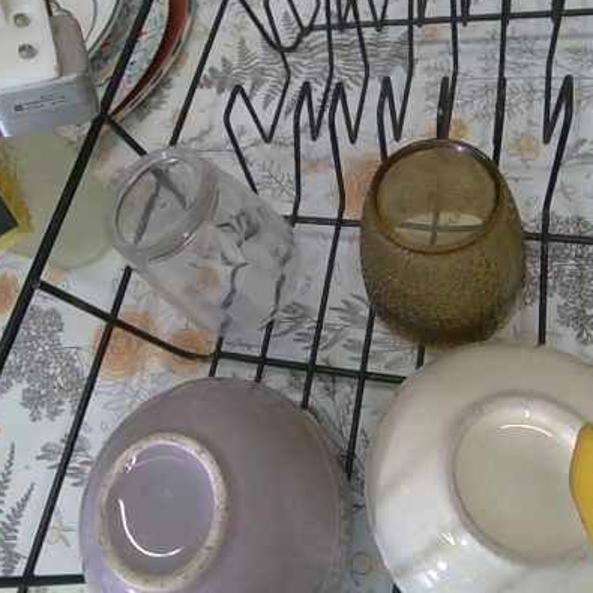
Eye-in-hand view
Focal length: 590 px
Question: What distance is the amber cup from the camera at? [centimeters] Just the number.
Answer: 21.1

Question: What distance is the white plate at column 473, row 514 from the camera at? [centimeters] Just the number.
Answer: 17.9

Question: What distance is the lilac bowl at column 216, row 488 from the camera at? [centimeters] Just the number.
Answer: 20.2

Question: Before approaching the white plate at column 473, row 514, how far must I move horizontally and vertically to be lined up? [centimeters]
Answer: right: 6.1, down: 8.2

Question: How much should the hand move in the plane at right angles to the fingers to point right at the lilac bowl? [centimeters]
Answer: left: 2.0, down: 9.4

